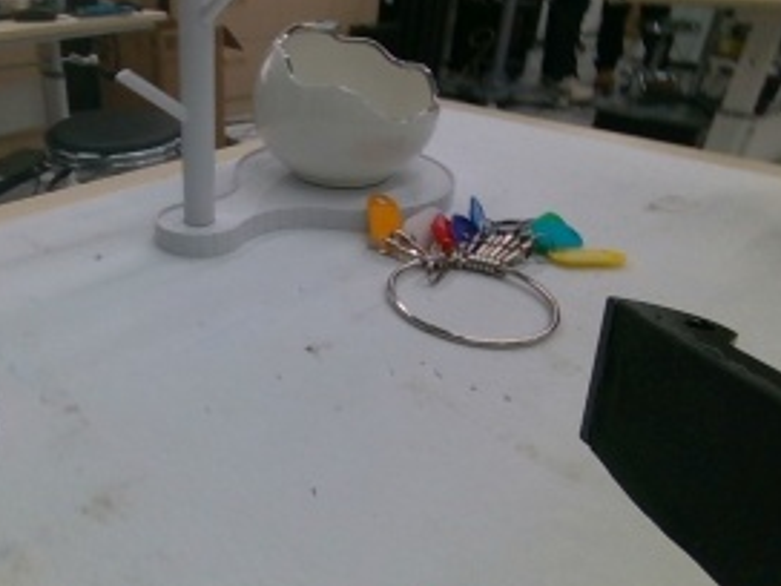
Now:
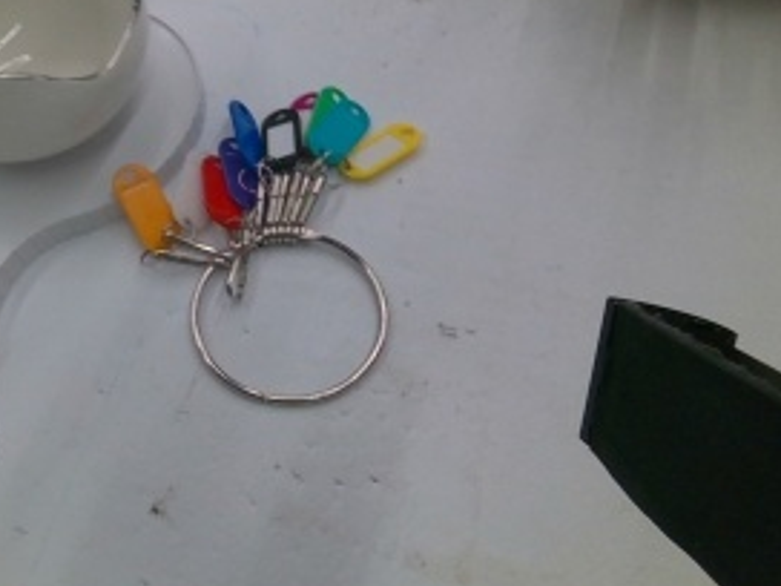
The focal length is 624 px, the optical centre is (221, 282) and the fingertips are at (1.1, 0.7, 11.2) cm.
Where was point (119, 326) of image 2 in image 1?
[332, 269]
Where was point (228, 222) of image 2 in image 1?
[443, 245]
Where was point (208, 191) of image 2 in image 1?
[434, 227]
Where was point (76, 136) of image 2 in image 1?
[355, 170]
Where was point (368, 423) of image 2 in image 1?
[515, 370]
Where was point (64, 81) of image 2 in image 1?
[372, 109]
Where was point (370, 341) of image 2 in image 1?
[535, 330]
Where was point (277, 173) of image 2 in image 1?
[493, 234]
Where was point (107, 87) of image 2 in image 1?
[390, 145]
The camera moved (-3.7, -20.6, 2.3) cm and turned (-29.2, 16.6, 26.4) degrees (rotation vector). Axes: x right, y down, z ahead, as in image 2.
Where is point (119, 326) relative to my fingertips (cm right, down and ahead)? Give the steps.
Same point in image 1: (332, 269)
Lens distortion: small
With the camera's turn undone = (332, 269) rotated by (29.2, -16.6, -26.4) degrees = (52, -87)
Parallax in y = -87 - 326 = -413 px
Pixels from centre = -87 - 282 = -369 px
Depth = (focal length * move down - pixels from centre * move ahead) / parallax = (624 * (-20.6) - (-369) * 2.3) / (-413) = (-12854.4 - (-848.7)) / (-413) = -12005.7 / (-413) = 29.1 cm
Right of the camera = (x - centre x) * depth / focal length = (119 - 221) * 29.1 / 624 = -4.8 cm
Down from the camera = (y - centre y) * depth / focal length = (326 - 282) * 29.1 / 624 = 2.1 cm
Offset = (right, down, depth) - fingertips = (-4.8, 2.1, 29.1) - (1.1, 0.7, 11.2) = (-5.9, 1.4, 17.9) cm
Between the fingers? no
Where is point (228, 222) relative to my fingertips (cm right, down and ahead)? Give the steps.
Same point in image 1: (443, 245)
Lens distortion: small
With the camera's turn undone = (443, 245) rotated by (29.2, -16.6, -26.4) degrees = (155, -169)
Parallax in y = -169 - 222 = -391 px
Pixels from centre = -169 - 282 = -451 px
Depth = (focal length * move down - pixels from centre * move ahead) / parallax = (624 * (-20.6) - (-451) * 2.3) / (-391) = (-12854.4 - (-1037.3)) / (-391) = -11817.1 / (-391) = 30.2 cm
Right of the camera = (x - centre x) * depth / focal length = (228 - 221) * 30.2 / 624 = 0.3 cm
Down from the camera = (y - centre y) * depth / focal length = (222 - 282) * 30.2 / 624 = -2.9 cm
Offset = (right, down, depth) - fingertips = (0.3, -2.9, 30.2) - (1.1, 0.7, 11.2) = (-0.8, -3.6, 19.0) cm
Between the fingers? no
